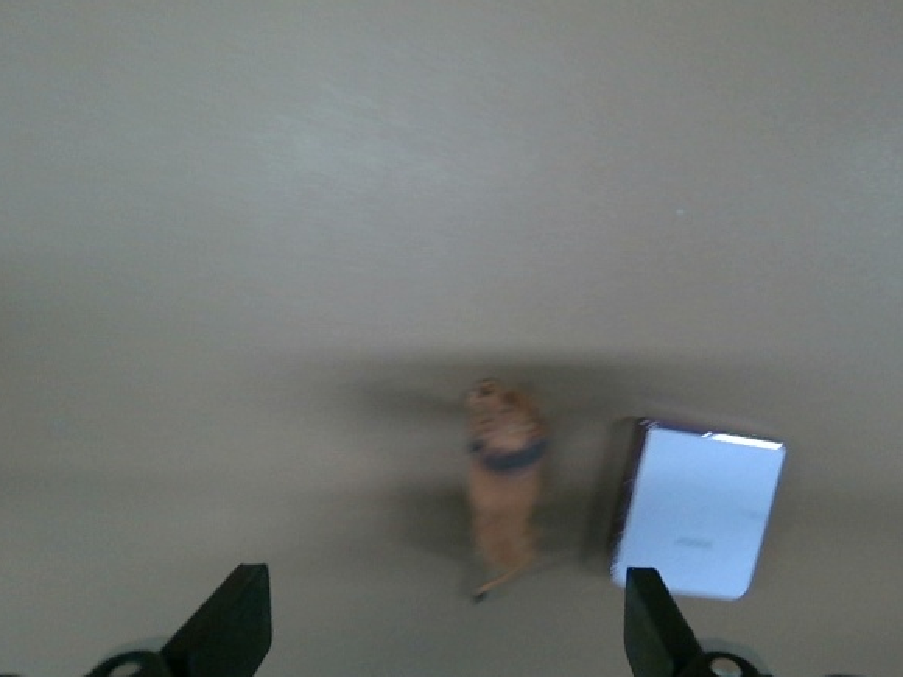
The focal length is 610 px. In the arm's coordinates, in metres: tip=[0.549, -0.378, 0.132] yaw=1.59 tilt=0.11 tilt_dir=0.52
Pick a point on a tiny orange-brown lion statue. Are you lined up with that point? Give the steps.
Tiny orange-brown lion statue: pixel (508, 438)
Where the gripper would land: (452, 425)
Error right in the image ≈ 0.023 m
Error up in the image ≈ 0.014 m (measured in the arm's xy plane; from this camera angle, the point appears below the landing spot)
Image right, in the arm's axes = (cos(yaw), sin(yaw)) = (cos(1.59), sin(1.59)) = (-0.019, 1.000)
Image up, in the arm's axes = (-sin(yaw), cos(yaw)) = (-1.000, -0.019)
Move = error right × image right + error up × image up = 0.023 × (-0.019, 1.000) + 0.014 × (-1.000, -0.019) = (-0.014, 0.023) m
New position = tip + move = (0.549, -0.378) + (-0.014, 0.023) = (0.535, -0.355) m
Length of the move = √((-0.014)² + 0.023²) = 0.027 m
Lined up (within 0.02 m)? 0.027 ≥ 0.02, so no
